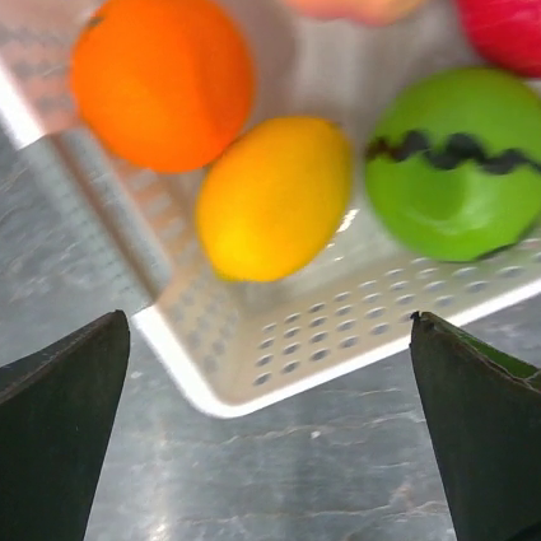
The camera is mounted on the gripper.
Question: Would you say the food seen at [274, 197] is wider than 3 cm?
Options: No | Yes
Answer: Yes

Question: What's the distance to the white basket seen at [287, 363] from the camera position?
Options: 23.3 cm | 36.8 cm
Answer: 23.3 cm

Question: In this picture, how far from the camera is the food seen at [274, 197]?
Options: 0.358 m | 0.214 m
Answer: 0.214 m

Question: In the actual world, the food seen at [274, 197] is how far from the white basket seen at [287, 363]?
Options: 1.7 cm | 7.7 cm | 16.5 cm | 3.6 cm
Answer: 7.7 cm

